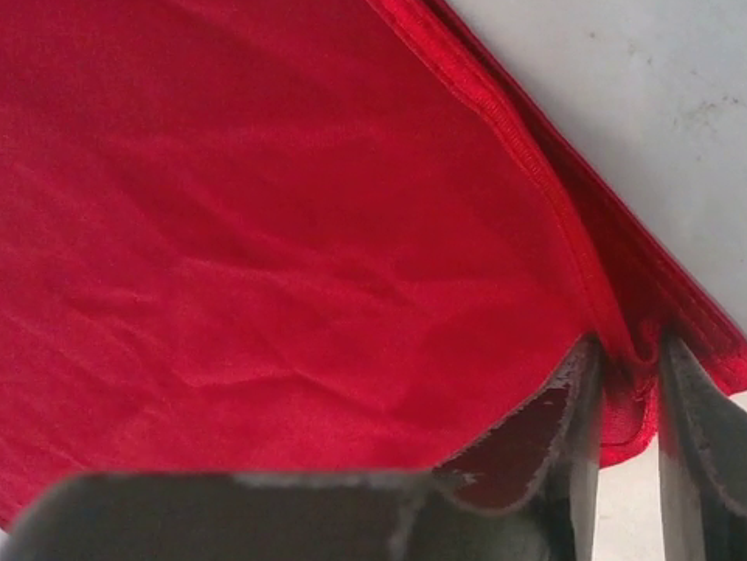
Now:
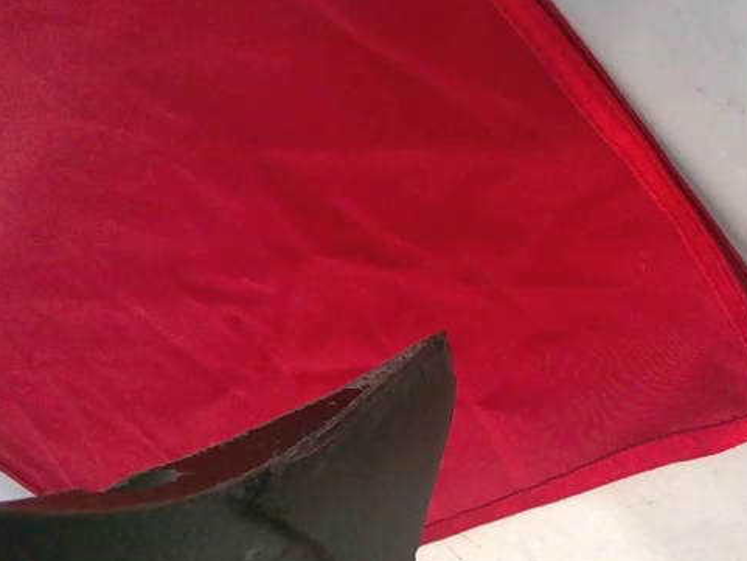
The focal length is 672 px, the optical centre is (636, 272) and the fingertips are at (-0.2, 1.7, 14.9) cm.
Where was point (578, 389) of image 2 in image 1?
[486, 392]
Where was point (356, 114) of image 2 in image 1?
[189, 90]
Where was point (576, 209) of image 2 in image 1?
[455, 186]
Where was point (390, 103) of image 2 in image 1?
[222, 74]
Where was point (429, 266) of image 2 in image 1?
[307, 263]
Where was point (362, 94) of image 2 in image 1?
[190, 65]
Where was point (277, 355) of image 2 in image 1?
[177, 369]
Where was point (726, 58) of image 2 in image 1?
out of view
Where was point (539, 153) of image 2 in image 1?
[399, 122]
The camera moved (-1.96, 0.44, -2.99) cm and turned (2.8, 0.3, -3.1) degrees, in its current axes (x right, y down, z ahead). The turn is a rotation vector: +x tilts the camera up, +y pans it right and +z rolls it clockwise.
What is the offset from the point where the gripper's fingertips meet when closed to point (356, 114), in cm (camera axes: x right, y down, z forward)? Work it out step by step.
In image 1: (189, 90)
Lens distortion: small
Without the rotation = (189, 90) rotated by (-2.8, -0.3, 3.1) degrees = (199, 101)
Parallax in x = 199 - 356 = -157 px
Pixels from centre = 199 - 636 = -437 px
Depth = (focal length * move right - pixels from centre * move ahead) / parallax = (672 * (-1.96) - (-437) * (-2.99)) / (-157) = (-1317.12 - 1306.63) / (-157) = -2623.75 / (-157) = 16.7 cm
Right of the camera = (x - centre x) * depth / focal length = (356 - 636) * 16.7 / 672 = -7.0 cm
Down from the camera = (y - centre y) * depth / focal length = (114 - 272) * 16.7 / 672 = -3.9 cm
Offset = (right, down, depth) - fingertips = (-7.0, -3.9, 16.7) - (-0.2, 1.7, 14.9) = (-6.8, -5.6, 1.8) cm
Between the fingers? no
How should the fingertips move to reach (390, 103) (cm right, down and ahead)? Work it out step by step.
In image 1: (222, 74)
Lens distortion: small
Without the rotation = (222, 74) rotated by (-2.8, -0.3, 3.1) degrees = (233, 87)
Parallax in x = 233 - 390 = -157 px
Pixels from centre = 233 - 636 = -403 px
Depth = (focal length * move right - pixels from centre * move ahead) / parallax = (672 * (-1.96) - (-403) * (-2.99)) / (-157) = (-1317.12 - 1204.97) / (-157) = -2522.09 / (-157) = 16.1 cm
Right of the camera = (x - centre x) * depth / focal length = (390 - 636) * 16.1 / 672 = -5.9 cm
Down from the camera = (y - centre y) * depth / focal length = (103 - 272) * 16.1 / 672 = -4.0 cm
Offset = (right, down, depth) - fingertips = (-5.9, -4.0, 16.1) - (-0.2, 1.7, 14.9) = (-5.7, -5.7, 1.2) cm
Between the fingers? no
